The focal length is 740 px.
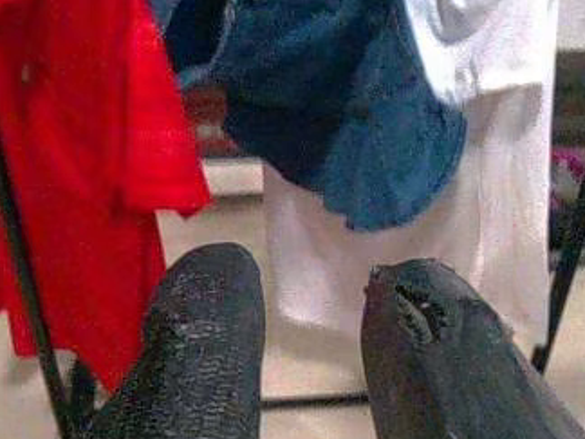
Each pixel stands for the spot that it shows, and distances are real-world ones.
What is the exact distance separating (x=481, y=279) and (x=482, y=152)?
0.479 ft

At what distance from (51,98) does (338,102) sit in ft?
0.907

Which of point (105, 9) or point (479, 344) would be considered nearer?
point (479, 344)

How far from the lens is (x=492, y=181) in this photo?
0.745 m

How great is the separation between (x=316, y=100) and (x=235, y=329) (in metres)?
0.678

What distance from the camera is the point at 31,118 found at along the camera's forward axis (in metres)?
0.729

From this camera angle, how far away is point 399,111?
681 mm

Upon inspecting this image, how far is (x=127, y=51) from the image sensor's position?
58.2 centimetres

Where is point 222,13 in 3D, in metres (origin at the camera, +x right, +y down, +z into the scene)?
(-0.062, -0.182, 0.654)

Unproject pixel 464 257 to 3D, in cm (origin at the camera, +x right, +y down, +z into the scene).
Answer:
(18.5, 4.2, 80.2)

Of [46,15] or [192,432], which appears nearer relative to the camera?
[192,432]

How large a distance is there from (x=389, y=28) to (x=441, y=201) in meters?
0.209

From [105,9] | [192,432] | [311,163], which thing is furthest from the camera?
[311,163]

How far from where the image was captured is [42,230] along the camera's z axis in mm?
803

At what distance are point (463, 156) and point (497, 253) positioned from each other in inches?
4.48

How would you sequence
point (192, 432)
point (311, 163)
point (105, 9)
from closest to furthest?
point (192, 432), point (105, 9), point (311, 163)

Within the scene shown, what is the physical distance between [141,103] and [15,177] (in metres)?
0.257

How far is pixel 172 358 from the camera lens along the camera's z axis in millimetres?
68

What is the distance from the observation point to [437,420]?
0.065m

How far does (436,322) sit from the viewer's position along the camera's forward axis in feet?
0.241

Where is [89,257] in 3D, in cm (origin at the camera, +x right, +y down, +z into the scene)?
(-21.2, 4.0, 75.8)

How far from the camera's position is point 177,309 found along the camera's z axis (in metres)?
0.073

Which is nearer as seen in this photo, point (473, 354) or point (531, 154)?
point (473, 354)
